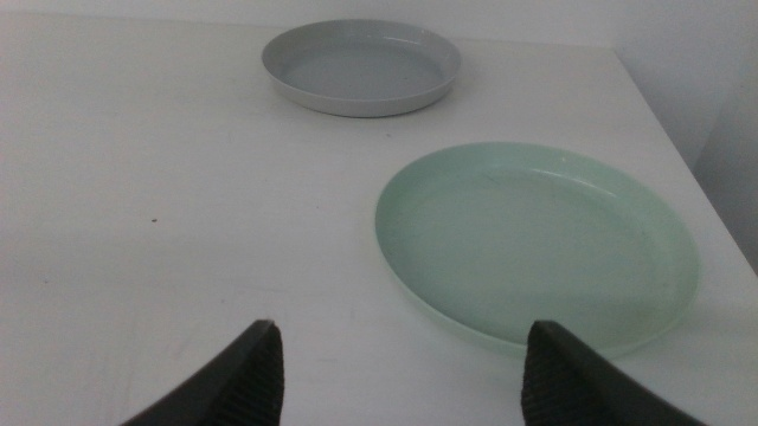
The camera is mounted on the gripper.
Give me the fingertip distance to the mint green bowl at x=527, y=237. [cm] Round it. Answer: 24 centimetres in a straight line.
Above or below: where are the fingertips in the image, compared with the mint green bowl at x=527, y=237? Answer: In the image, the fingertips are below the mint green bowl at x=527, y=237.
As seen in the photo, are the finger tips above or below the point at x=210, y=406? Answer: The finger tips appear above the point at x=210, y=406 in the photo.
